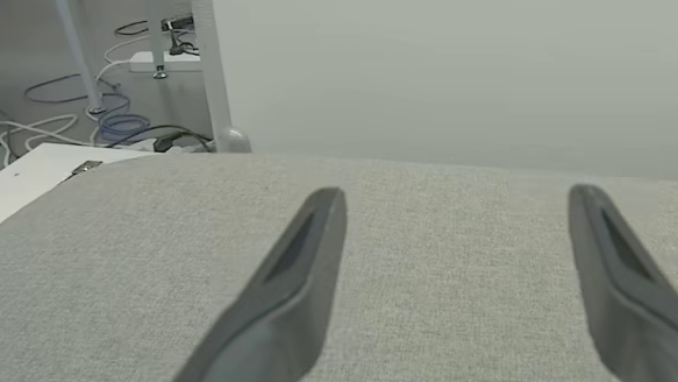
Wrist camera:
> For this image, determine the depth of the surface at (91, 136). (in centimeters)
139.0
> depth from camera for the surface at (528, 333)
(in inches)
11.6
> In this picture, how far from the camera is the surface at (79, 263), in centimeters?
39.3
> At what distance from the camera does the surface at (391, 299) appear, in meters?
0.327
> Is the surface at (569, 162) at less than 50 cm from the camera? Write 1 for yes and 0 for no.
0
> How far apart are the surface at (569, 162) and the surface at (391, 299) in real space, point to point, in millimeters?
445
